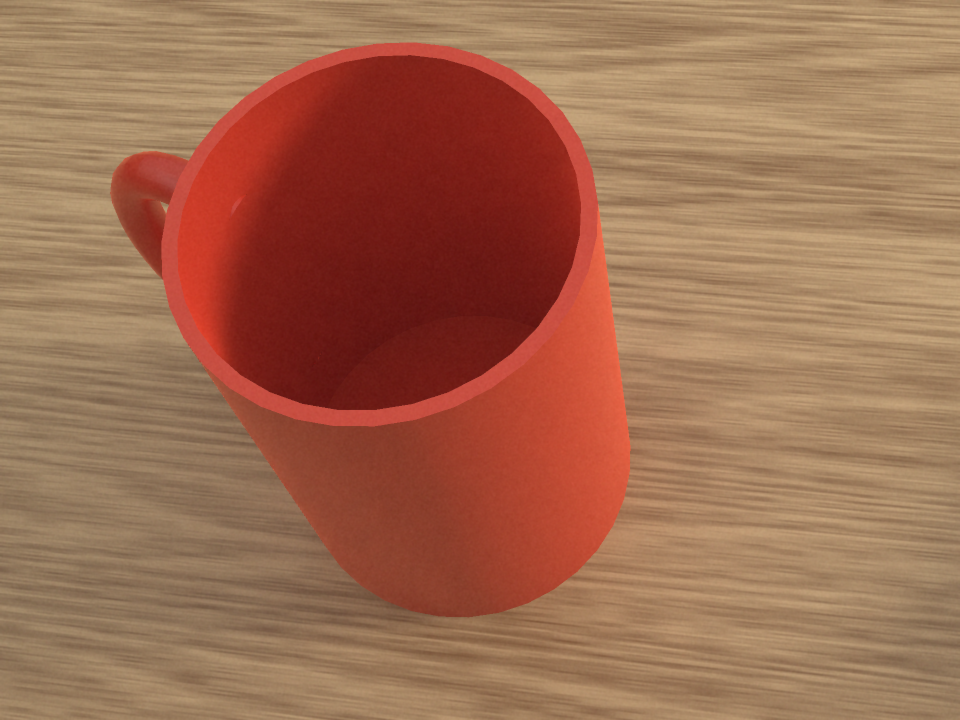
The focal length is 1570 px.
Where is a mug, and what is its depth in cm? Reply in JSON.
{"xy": [402, 295], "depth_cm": 38.0}
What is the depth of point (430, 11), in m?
0.44
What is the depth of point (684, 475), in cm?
37.2
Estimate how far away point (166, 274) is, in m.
0.28
